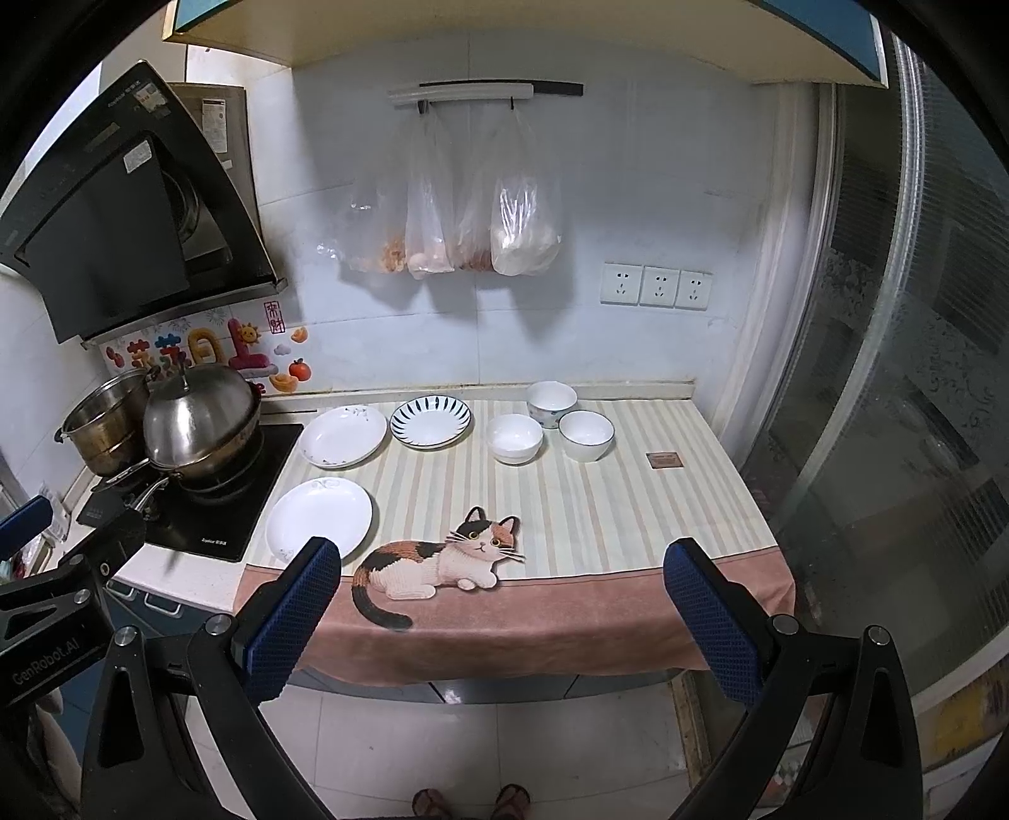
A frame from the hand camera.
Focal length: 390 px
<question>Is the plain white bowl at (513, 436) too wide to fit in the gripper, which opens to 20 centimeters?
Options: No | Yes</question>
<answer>No</answer>
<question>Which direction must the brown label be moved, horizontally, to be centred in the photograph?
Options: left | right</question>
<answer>left</answer>
